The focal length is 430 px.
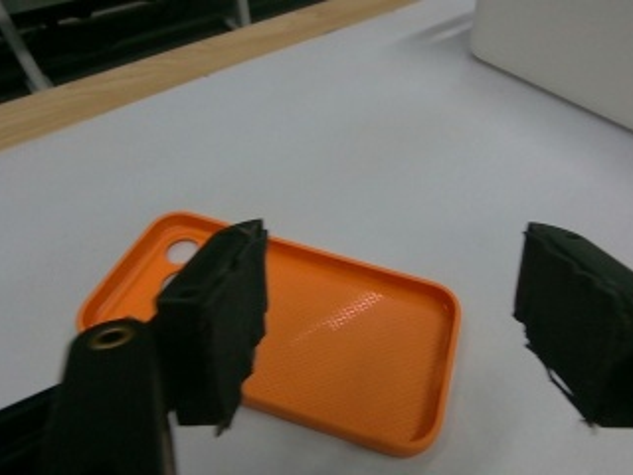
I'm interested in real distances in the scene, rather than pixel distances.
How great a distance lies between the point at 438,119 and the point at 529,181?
7.8 cm

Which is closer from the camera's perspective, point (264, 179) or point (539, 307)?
point (539, 307)

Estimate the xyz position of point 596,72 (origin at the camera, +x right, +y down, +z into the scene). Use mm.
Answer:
(187, -111, 270)

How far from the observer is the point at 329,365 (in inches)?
7.06

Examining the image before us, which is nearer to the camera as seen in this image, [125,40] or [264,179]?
[264,179]

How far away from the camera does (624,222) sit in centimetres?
22.5

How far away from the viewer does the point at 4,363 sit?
0.19 metres

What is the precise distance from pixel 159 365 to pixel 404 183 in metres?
0.21

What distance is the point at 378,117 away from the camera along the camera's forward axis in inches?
11.63

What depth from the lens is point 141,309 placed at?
20.0 centimetres

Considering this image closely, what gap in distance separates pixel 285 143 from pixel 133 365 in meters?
0.23

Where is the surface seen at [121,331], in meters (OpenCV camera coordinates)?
(-0.032, 0.015, 0.073)

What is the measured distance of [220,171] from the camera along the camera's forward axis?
265 millimetres

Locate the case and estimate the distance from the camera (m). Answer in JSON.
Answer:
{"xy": [331, 343], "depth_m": 0.186}

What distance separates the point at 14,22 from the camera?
1476 mm

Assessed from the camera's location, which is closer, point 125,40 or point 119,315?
point 119,315

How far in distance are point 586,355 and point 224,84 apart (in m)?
0.31

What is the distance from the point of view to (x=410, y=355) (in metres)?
0.18
